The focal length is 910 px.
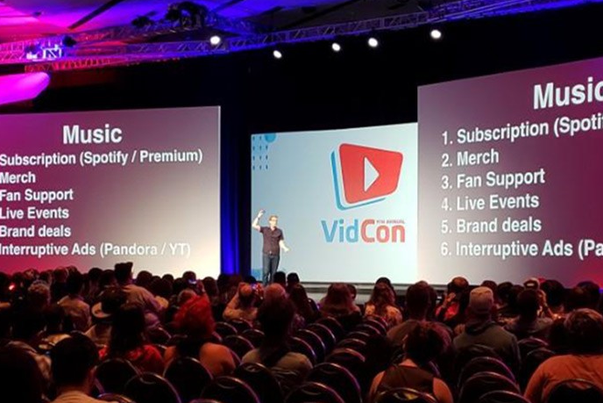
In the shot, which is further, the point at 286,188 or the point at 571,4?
the point at 286,188

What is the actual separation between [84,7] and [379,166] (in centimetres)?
612

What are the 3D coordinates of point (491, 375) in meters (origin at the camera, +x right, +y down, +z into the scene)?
(0.95, 0.87, 4.54)

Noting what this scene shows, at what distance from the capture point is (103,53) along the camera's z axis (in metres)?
17.6

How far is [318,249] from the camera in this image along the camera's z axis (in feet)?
57.7

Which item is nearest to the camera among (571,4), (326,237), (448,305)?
(448,305)

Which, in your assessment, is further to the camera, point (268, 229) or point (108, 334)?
point (268, 229)

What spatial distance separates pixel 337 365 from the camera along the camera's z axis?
5037 millimetres

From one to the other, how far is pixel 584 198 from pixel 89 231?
976cm

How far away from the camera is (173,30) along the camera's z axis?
16230mm

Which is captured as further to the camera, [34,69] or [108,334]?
[34,69]

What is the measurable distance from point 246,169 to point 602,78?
8.25 meters

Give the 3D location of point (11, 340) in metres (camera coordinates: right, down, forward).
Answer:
(-1.70, 0.81, 5.43)

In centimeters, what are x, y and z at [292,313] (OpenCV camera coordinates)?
(-5, 67, 543)

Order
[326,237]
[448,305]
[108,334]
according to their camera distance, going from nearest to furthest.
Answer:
1. [108,334]
2. [448,305]
3. [326,237]

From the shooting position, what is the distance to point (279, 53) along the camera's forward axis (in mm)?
17642

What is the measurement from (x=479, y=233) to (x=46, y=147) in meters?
9.11

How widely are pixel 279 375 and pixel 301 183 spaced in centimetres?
1258

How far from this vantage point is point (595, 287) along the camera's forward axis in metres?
8.21

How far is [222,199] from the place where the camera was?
1848 cm

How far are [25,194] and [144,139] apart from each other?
105 inches

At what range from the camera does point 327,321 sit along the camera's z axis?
25.4ft

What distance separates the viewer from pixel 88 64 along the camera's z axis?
1826 centimetres
